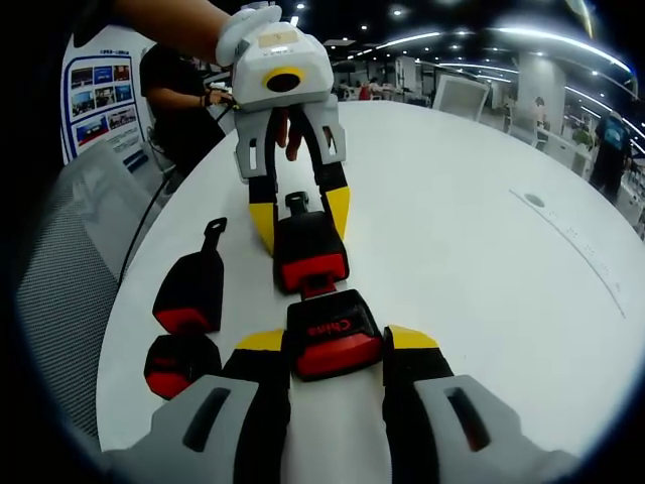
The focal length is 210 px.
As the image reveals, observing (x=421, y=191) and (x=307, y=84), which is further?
(x=421, y=191)

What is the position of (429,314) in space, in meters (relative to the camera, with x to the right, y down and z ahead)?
(0.067, 0.051, 0.124)

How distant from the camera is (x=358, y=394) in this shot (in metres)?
0.09

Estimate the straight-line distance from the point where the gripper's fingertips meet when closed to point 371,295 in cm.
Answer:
3.7

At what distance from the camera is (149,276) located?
0.586 feet

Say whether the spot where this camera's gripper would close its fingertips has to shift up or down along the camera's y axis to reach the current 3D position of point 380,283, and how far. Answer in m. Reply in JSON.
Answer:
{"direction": "up", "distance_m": 0.028}

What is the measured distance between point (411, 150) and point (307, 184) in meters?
0.23

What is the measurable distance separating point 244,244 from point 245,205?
0.09 meters

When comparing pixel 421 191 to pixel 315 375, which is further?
pixel 421 191

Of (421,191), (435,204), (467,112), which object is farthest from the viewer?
(467,112)

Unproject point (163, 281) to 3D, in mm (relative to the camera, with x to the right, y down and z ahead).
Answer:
(-135, 36, 132)

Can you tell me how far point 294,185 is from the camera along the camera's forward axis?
0.953 feet

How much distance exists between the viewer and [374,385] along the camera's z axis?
9.5cm

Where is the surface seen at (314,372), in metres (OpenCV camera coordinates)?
(-0.007, 0.071, 0.096)

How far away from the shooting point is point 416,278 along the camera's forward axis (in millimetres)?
148

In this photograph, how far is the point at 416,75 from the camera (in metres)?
4.04

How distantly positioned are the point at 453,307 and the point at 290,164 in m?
0.33

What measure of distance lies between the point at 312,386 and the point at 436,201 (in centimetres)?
22.4

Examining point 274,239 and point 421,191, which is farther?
point 421,191

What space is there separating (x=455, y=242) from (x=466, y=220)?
0.04 m

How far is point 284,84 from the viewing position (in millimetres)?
111

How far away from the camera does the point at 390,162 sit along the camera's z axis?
32.1 cm

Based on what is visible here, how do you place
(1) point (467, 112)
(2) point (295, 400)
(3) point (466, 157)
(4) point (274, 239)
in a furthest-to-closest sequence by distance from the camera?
(1) point (467, 112) > (3) point (466, 157) > (4) point (274, 239) > (2) point (295, 400)

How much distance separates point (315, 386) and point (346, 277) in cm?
8.0

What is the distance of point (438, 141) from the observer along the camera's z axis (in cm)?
41.9

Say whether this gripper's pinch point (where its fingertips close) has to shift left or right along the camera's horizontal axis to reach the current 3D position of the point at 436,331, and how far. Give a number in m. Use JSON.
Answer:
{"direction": "right", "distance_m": 0.065}

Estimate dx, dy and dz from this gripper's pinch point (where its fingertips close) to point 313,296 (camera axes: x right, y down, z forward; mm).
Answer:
(-14, -22, 13)
